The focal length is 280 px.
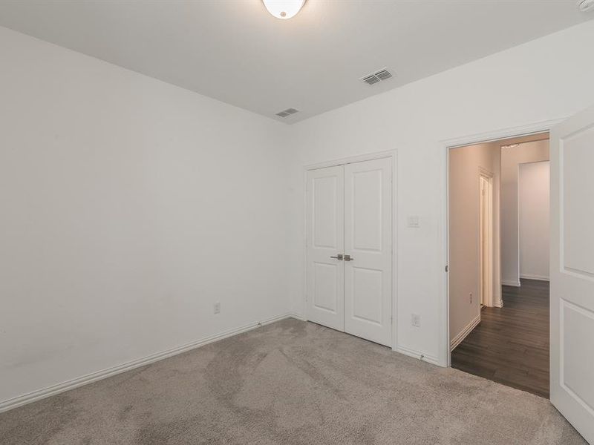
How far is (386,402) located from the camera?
2222 millimetres

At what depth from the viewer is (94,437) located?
6.27 ft

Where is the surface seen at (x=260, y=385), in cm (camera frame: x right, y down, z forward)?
(-31, 142, 249)

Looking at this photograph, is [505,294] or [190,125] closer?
[190,125]

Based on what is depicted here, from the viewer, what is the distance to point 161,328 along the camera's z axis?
3048 mm

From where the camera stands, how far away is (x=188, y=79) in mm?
3056

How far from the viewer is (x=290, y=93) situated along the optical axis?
336 centimetres

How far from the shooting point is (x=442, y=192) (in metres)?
2.84

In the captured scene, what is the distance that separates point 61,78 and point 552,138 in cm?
410

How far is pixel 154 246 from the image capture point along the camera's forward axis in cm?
302

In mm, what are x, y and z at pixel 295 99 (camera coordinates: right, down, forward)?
(-21, -1523, 3505)

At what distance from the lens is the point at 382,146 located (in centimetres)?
332

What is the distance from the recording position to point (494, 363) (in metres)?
2.88

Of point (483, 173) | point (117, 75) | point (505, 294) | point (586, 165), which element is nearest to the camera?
point (586, 165)

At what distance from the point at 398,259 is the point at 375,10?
232 cm

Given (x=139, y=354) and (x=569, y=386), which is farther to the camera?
(x=139, y=354)

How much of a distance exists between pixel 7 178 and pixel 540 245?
936 cm

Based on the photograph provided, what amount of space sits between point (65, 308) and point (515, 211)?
7.47 m

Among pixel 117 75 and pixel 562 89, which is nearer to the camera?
pixel 562 89

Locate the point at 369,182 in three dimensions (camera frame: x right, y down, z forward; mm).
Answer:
(877, -482, 3439)

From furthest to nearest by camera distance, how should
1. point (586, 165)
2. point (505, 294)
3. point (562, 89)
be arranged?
point (505, 294) → point (562, 89) → point (586, 165)

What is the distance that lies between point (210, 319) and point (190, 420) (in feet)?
4.72

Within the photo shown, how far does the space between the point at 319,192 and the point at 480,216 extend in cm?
263
